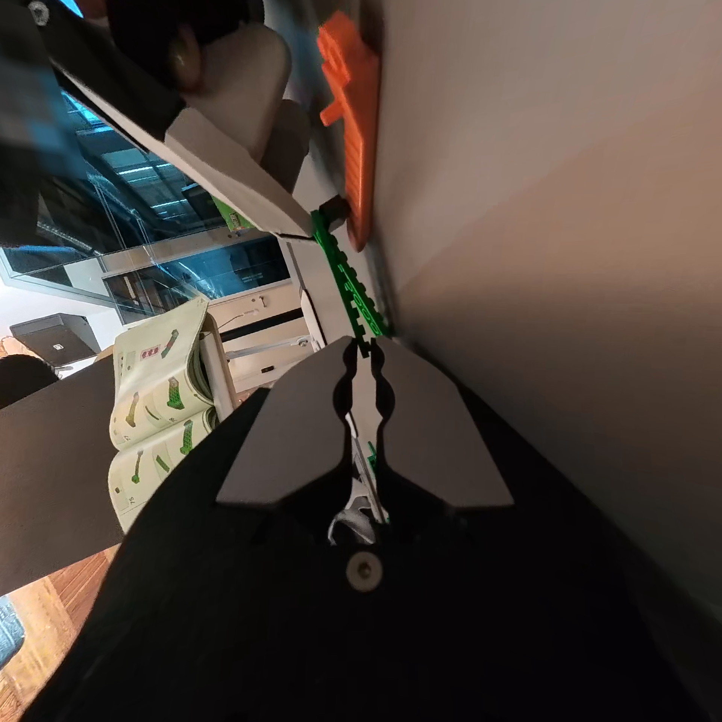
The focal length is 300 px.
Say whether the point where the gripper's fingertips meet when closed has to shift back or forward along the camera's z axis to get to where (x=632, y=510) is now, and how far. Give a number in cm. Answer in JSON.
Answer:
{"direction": "back", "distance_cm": 8.8}

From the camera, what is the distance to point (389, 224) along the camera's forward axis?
110mm

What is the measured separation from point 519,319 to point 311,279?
30.2 centimetres

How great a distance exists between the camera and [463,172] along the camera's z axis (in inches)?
2.64

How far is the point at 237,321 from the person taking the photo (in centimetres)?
374.2

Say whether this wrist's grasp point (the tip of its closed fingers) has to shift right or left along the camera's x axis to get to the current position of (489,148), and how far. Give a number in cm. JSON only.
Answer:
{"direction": "right", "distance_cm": 2.4}

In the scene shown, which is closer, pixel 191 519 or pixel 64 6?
pixel 191 519

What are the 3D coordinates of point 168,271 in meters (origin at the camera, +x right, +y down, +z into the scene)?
(-2.499, -1.158, 3.928)

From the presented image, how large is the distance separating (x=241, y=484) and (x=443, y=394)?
2.40 inches

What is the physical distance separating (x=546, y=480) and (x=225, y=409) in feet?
1.379

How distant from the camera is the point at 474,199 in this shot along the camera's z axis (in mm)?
67

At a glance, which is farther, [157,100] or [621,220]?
[157,100]

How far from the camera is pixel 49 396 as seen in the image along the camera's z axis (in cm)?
50.0

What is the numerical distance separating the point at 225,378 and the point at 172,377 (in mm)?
67

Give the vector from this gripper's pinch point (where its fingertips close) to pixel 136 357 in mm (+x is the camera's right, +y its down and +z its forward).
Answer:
(-357, 3, 337)

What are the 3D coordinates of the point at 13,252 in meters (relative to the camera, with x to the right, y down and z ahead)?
(-2.641, -0.827, 2.301)

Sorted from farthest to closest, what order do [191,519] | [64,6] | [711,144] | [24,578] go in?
1. [24,578]
2. [64,6]
3. [191,519]
4. [711,144]

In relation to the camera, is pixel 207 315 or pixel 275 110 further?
pixel 207 315

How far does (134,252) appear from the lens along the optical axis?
3.401 metres

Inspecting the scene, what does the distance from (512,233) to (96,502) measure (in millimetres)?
604

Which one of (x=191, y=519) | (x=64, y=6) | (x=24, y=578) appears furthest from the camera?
(x=24, y=578)

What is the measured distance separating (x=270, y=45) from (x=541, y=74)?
108mm

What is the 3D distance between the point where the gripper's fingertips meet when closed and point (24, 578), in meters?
0.648

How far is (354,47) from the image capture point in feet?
0.253

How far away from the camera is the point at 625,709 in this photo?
3.7 centimetres

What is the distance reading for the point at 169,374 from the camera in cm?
41.0

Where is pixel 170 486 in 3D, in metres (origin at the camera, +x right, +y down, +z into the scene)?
(-0.042, 0.027, 0.066)
